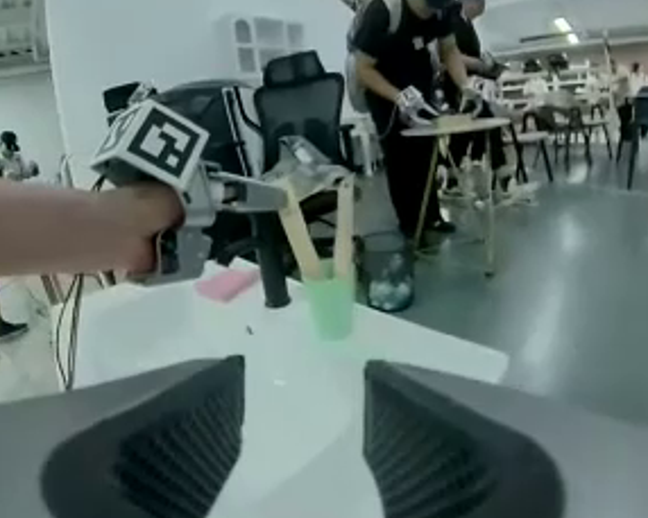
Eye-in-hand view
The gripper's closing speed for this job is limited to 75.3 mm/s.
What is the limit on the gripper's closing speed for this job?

75.3 mm/s

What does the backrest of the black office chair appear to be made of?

Black mesh fabric

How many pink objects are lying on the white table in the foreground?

There is one pink object on the table.

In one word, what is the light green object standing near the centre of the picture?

Cup

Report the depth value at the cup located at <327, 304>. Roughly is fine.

0.4 metres.

